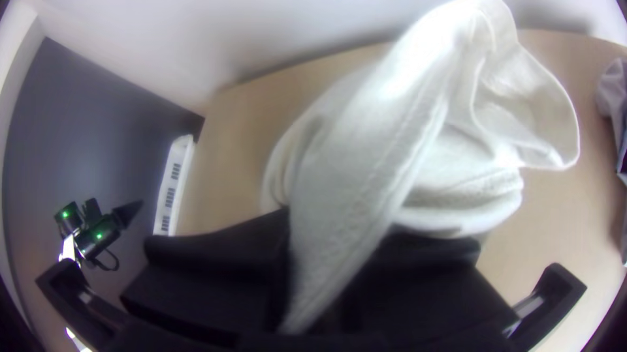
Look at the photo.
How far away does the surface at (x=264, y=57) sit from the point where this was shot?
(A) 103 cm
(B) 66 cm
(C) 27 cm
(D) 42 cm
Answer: (B) 66 cm
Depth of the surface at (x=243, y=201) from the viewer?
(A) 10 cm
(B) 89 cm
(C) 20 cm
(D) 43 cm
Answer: (D) 43 cm
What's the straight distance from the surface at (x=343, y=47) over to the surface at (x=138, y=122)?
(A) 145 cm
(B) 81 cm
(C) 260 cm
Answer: (A) 145 cm
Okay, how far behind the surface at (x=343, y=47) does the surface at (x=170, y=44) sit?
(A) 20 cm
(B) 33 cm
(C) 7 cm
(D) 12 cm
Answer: (D) 12 cm
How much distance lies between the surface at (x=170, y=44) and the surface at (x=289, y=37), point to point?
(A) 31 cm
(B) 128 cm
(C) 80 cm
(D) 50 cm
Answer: (D) 50 cm
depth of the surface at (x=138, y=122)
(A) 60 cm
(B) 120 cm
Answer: (B) 120 cm
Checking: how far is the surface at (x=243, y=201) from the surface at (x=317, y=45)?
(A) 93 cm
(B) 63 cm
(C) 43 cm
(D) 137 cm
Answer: (C) 43 cm
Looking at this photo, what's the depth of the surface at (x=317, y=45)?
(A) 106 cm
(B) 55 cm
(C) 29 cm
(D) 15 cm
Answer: (B) 55 cm
